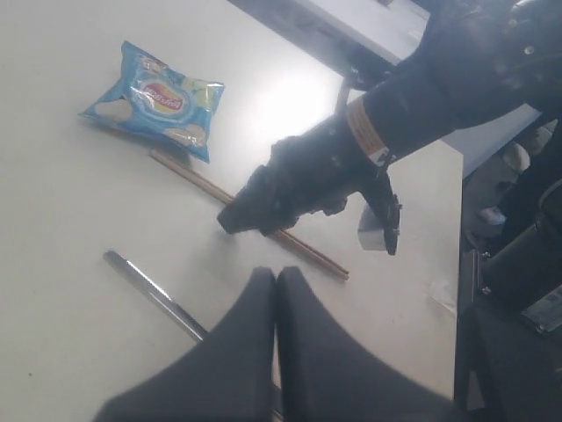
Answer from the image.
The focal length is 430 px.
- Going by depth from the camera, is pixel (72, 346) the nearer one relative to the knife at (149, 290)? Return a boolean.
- True
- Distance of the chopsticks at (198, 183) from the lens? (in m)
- Roughly 0.440 m
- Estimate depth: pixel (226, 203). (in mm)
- Roughly 436 mm
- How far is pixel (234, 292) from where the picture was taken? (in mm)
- Roughly 361 mm
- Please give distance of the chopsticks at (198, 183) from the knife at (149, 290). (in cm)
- Roughly 14.1 cm
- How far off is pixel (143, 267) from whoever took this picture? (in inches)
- Roughly 13.4 in
